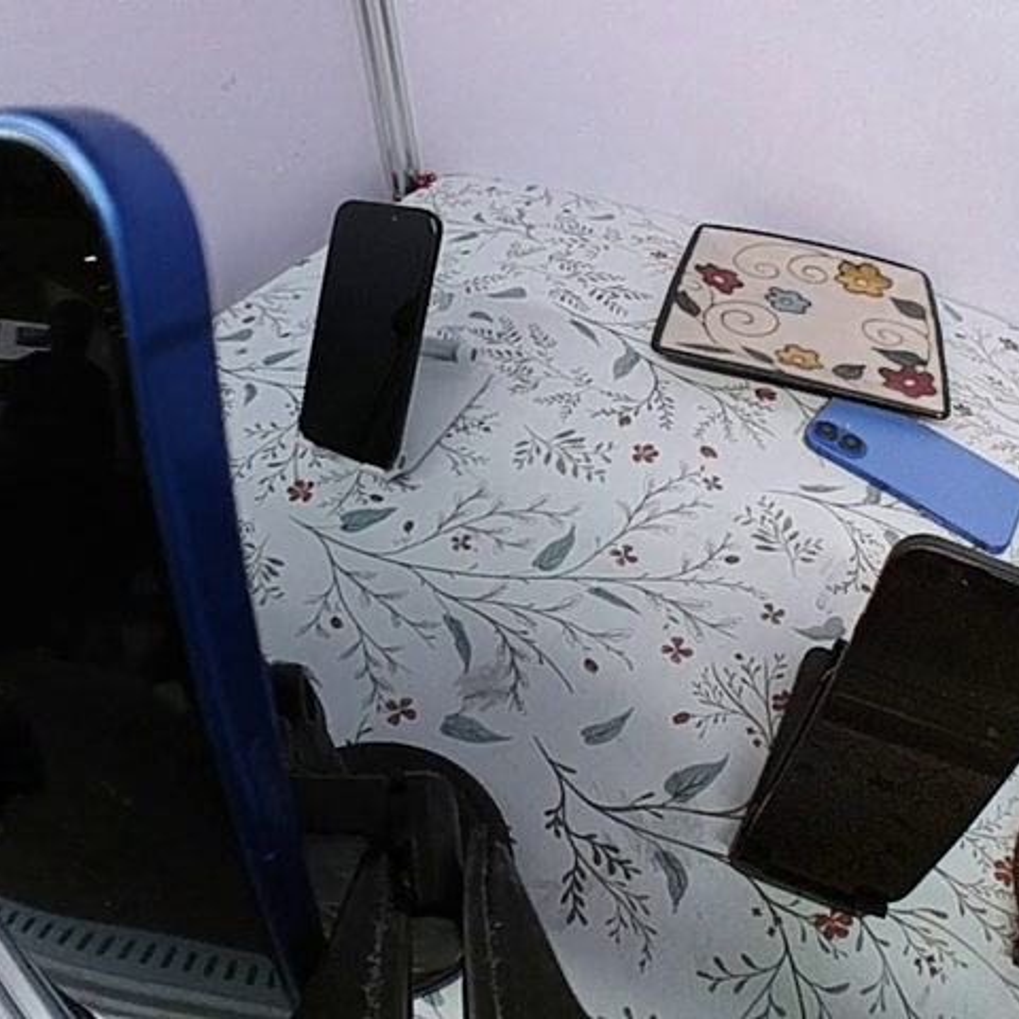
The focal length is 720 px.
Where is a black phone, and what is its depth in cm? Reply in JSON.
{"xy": [385, 245], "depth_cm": 37.9}
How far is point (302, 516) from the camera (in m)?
0.420
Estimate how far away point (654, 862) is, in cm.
25.6
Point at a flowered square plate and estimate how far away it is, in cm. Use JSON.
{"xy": [795, 313], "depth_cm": 48.3}
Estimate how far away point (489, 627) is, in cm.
34.9
